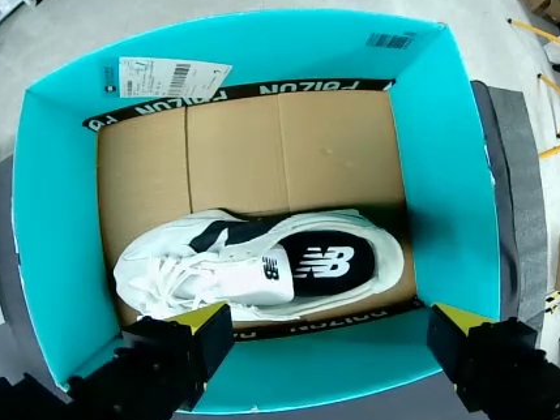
Relative to the surface at (283, 38), the surface at (187, 188) is further back by 11.4 cm.
Relative to the surface at (145, 286), the surface at (227, 197) is further back by 7.1 cm.
Relative to the surface at (441, 219), the surface at (169, 138) is further back by 8.1 cm.
The surface at (449, 286) has a depth from the camera of 22.3 cm.
